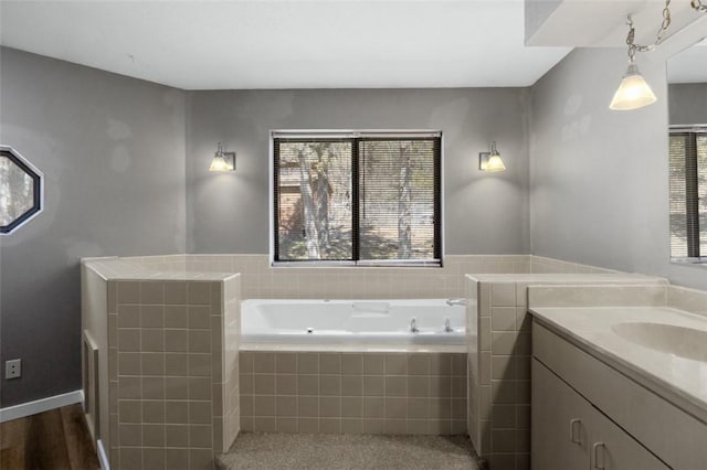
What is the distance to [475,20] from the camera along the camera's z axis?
2.13 metres

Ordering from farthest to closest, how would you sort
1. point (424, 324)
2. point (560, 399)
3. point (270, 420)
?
point (424, 324) > point (270, 420) > point (560, 399)

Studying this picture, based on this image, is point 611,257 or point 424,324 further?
point 424,324

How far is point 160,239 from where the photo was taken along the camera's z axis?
3.05 meters

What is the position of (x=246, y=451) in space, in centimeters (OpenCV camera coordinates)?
(-49, 99, 170)

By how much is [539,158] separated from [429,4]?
63.0 inches

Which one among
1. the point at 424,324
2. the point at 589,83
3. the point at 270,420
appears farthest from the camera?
the point at 424,324

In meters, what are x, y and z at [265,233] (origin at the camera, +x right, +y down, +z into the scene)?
(-0.75, -0.01, 3.18)

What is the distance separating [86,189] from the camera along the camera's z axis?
2.69 metres

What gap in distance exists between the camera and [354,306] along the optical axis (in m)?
2.98

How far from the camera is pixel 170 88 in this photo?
309 centimetres

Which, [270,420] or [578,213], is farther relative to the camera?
[578,213]

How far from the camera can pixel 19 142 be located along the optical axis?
244 centimetres

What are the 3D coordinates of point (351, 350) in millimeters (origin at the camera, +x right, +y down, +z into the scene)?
(-8, 581, 1868)

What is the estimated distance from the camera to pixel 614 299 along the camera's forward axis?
5.38 ft

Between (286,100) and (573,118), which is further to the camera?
(286,100)

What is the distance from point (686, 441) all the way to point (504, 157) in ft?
8.64

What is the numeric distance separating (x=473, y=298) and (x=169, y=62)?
2.60 m

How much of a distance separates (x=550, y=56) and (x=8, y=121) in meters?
3.65

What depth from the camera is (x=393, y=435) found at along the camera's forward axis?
1.84 meters

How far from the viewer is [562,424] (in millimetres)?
1360

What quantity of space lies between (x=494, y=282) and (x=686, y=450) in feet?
2.87

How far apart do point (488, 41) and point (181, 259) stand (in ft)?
9.35
